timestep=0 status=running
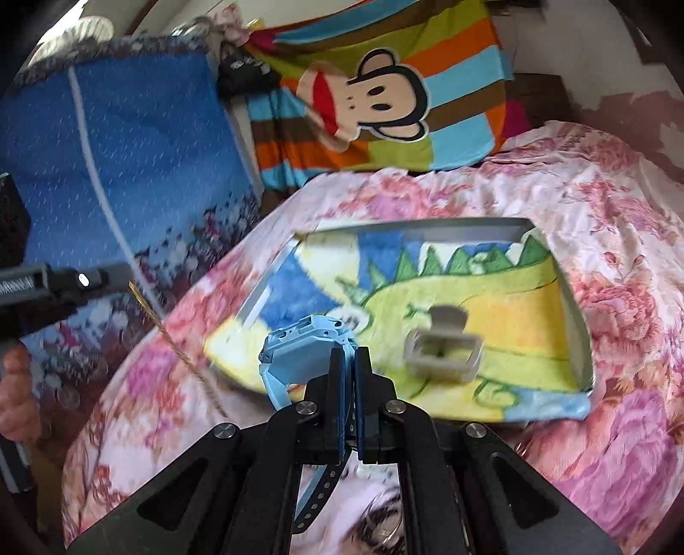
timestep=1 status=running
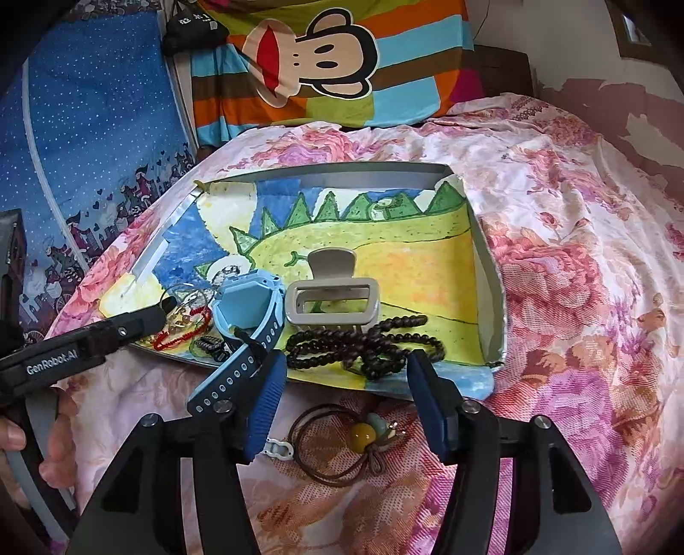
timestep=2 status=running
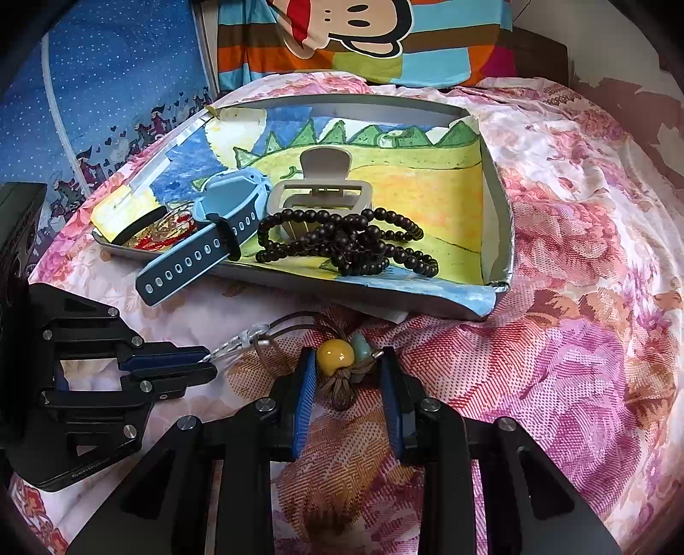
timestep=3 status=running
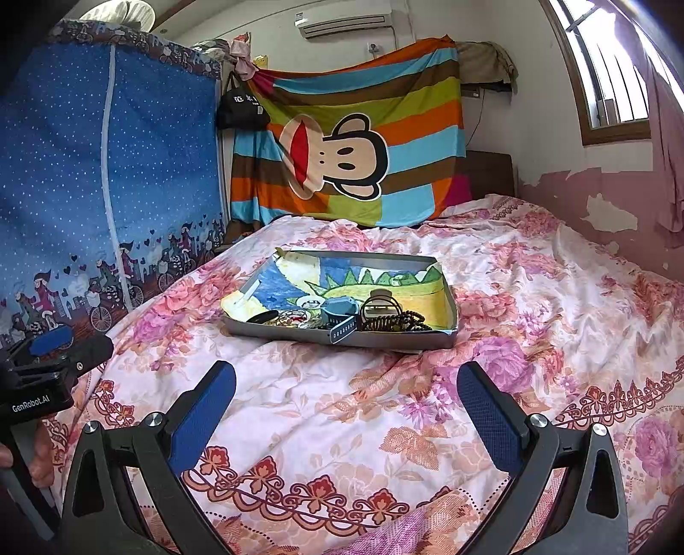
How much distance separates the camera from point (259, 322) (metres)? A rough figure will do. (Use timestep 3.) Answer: 0.39 m
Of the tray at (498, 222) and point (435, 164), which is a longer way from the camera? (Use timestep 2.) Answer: Point (435, 164)
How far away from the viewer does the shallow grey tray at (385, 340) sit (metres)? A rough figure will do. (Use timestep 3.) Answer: 0.34 m
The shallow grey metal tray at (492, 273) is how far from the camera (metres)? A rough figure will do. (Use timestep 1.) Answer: 0.17 m
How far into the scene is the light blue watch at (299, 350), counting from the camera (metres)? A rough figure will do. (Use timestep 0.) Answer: 0.13 m
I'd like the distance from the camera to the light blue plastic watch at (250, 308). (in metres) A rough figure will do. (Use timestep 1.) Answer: 0.18 m
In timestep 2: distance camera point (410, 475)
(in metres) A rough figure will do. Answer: 0.07 m
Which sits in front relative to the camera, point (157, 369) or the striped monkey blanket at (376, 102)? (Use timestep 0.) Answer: Point (157, 369)
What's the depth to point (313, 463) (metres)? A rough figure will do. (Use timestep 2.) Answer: 0.08 m
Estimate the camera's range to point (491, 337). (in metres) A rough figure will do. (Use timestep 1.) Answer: 0.14 m
